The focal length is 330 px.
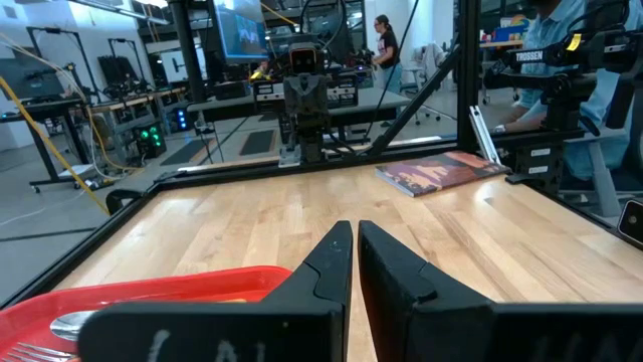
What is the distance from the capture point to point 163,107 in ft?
20.804

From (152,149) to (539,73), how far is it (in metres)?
5.902

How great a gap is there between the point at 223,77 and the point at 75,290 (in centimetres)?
97.7

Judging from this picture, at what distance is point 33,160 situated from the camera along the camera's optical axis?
5418mm

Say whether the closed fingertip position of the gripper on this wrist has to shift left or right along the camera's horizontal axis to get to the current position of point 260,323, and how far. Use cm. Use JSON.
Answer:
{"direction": "left", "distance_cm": 1.7}

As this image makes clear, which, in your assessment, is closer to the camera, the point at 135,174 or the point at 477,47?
the point at 477,47

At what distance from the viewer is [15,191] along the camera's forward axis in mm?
4412

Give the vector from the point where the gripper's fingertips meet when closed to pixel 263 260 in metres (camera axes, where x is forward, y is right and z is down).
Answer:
(0.340, -0.093, 0.087)

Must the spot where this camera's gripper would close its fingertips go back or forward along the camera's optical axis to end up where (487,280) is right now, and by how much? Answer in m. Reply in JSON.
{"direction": "forward", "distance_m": 0.248}

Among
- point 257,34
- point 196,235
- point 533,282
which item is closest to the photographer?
point 533,282

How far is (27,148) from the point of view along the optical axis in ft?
17.970

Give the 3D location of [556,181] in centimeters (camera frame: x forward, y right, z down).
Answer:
(81.0, 58.4, -0.7)

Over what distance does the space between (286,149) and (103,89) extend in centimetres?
556.8

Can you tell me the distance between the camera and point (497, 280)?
355 mm

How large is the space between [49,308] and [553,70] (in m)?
1.063

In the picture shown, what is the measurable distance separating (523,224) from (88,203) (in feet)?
14.325

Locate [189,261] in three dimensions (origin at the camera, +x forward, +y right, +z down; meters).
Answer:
(0.471, -0.195, 0.113)

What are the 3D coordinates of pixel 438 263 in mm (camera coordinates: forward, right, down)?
(394, 139, 97)

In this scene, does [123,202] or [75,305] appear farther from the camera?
[123,202]

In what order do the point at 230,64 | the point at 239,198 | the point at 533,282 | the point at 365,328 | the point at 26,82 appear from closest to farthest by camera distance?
the point at 365,328 < the point at 533,282 < the point at 239,198 < the point at 230,64 < the point at 26,82

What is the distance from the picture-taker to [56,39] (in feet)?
15.275

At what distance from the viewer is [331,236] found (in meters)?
0.093

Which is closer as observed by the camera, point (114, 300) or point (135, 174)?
point (114, 300)

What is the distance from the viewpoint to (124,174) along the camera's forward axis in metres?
4.689

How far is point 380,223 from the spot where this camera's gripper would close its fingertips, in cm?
40.7

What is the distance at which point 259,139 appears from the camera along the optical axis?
515.9 centimetres

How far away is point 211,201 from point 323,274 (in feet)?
2.165
